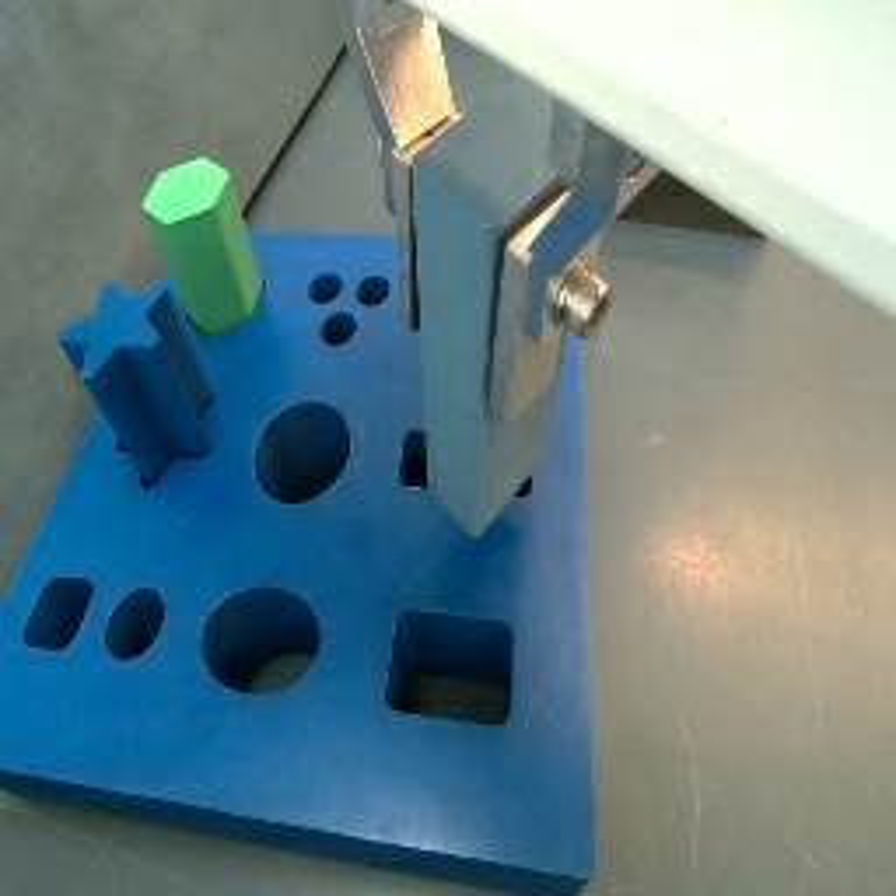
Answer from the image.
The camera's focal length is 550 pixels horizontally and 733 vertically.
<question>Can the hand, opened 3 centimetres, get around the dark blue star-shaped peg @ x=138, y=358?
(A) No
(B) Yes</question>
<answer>(A) No</answer>
